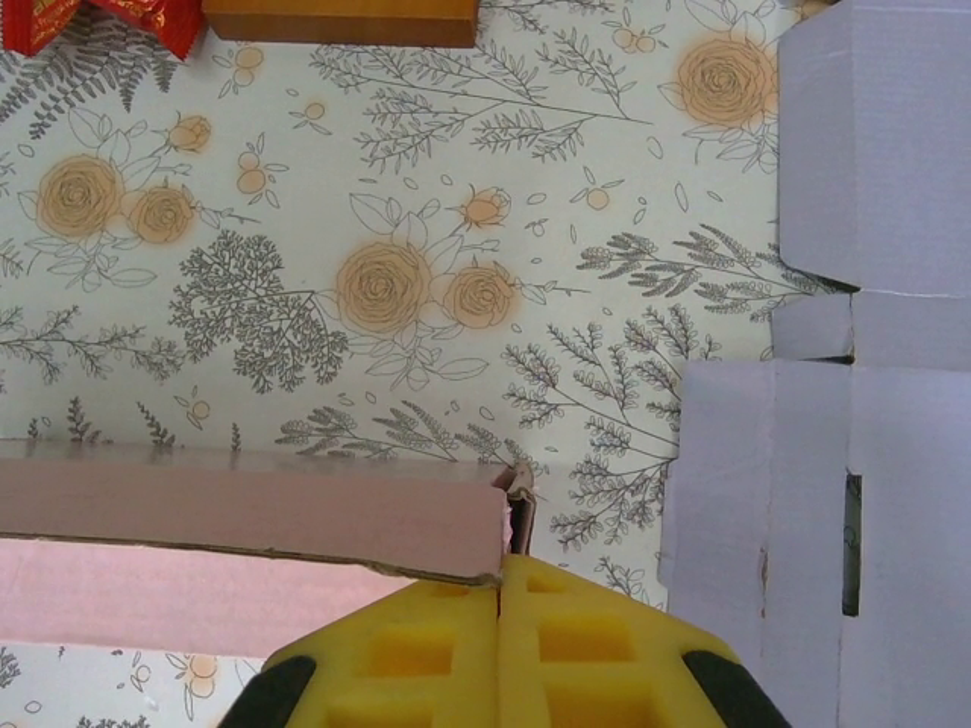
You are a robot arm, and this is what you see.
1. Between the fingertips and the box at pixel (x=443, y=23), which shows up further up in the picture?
the box at pixel (x=443, y=23)
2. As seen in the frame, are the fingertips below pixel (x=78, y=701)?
no
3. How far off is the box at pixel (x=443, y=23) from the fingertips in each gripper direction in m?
left by 0.019 metres, up by 0.097 metres, forward by 0.220 metres
